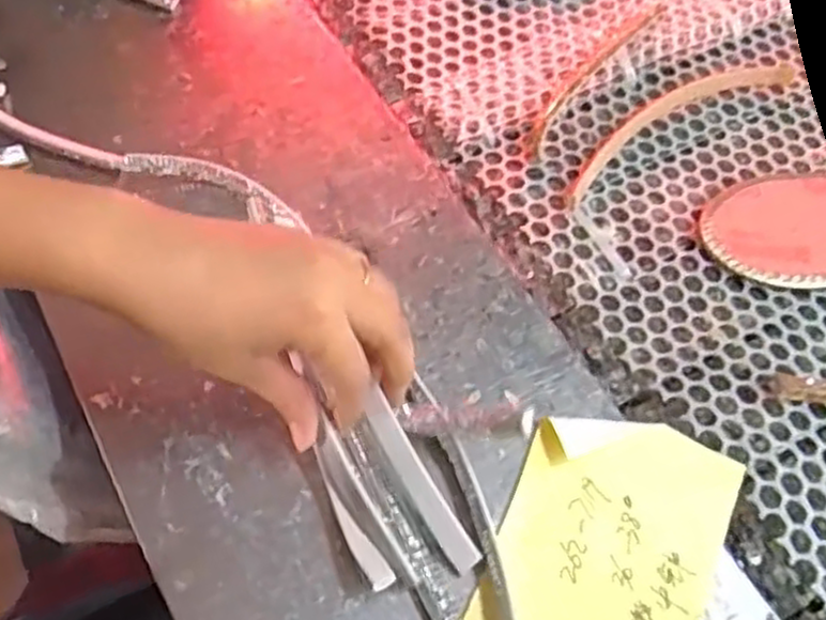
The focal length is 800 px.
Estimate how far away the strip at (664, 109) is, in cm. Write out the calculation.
Opposite edges: (565, 196), (790, 65)
Actual size ≈ 17.6 cm
Size in pixels = √((790 - 565)² + (196 - 65)²) = 260 px
Depth = focal length × actual size / size in pixels = 800 × 17.6 / 260 = 54.2 cm
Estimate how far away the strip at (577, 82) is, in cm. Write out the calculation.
Opposite edges: (662, 3), (526, 159)
Actual size ≈ 14.3 cm
Size in pixels = √((662 - 526)² + (159 - 3)²) = 207 px
Depth = focal length × actual size / size in pixels = 800 × 14.3 / 207 = 55.3 cm
